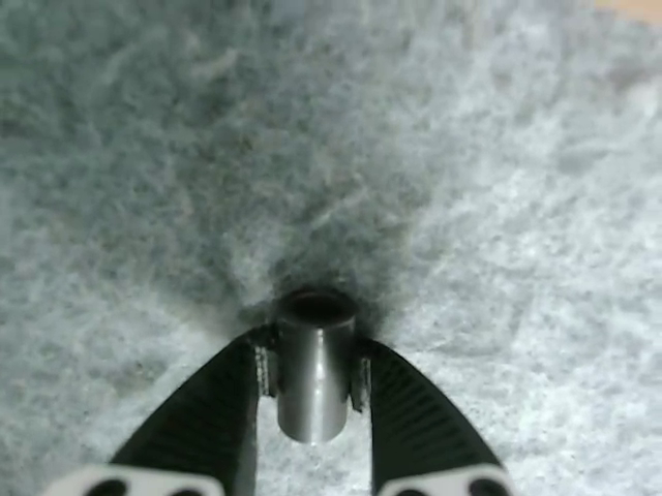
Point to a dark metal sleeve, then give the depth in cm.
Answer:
[312, 362], 11.0 cm

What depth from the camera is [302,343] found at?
110 millimetres

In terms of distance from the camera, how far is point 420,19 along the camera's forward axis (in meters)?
0.107

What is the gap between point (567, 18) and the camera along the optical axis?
0.347 feet
